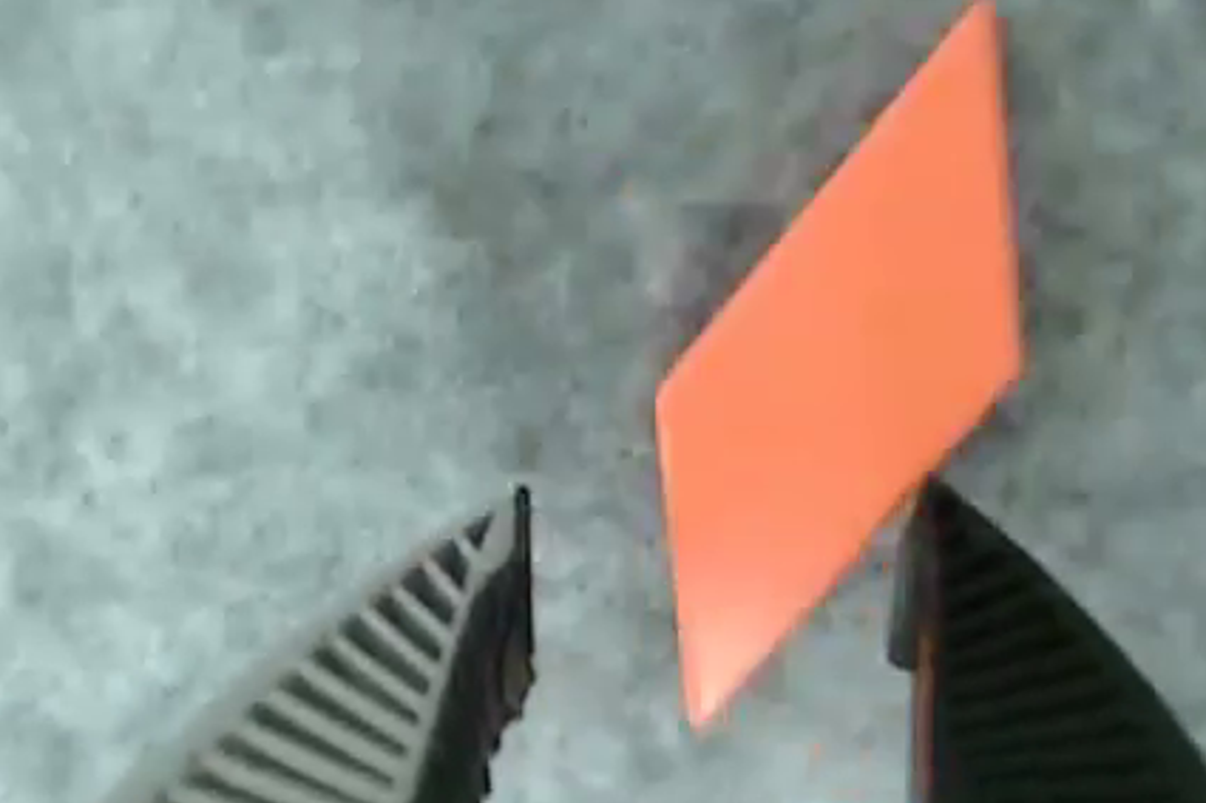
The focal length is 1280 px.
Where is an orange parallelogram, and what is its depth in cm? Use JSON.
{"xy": [750, 418], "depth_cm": 12.3}
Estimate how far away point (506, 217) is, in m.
0.13
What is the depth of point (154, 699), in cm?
14.6
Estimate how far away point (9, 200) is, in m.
0.14
